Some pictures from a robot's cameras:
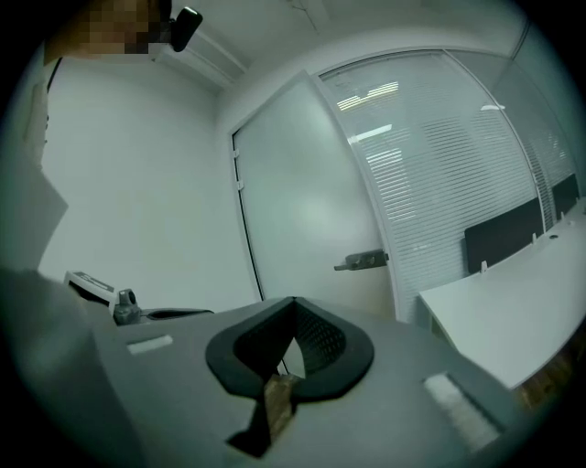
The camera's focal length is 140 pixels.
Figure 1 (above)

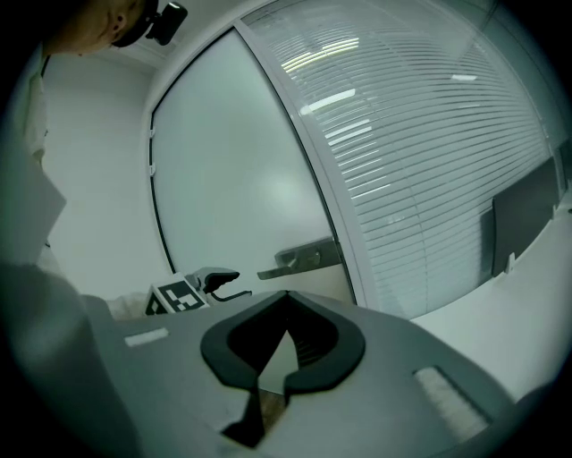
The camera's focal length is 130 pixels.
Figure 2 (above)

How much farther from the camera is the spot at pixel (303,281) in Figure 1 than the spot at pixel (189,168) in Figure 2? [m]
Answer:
0.348 meters
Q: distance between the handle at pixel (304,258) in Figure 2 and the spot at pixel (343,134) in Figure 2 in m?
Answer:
0.324 meters
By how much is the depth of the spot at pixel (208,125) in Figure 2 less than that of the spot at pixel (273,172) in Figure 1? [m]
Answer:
0.499 meters
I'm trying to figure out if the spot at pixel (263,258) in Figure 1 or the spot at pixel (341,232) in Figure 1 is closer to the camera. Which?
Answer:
the spot at pixel (341,232) in Figure 1
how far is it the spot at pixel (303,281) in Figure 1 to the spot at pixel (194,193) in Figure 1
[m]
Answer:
1.071 meters
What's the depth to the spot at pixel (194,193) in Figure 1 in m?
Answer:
0.955 meters
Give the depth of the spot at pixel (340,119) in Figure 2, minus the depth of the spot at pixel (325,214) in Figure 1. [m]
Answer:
-0.490 meters
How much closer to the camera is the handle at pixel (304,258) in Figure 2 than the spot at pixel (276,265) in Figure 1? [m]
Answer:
0.566 meters
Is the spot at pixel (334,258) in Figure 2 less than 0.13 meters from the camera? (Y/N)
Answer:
N
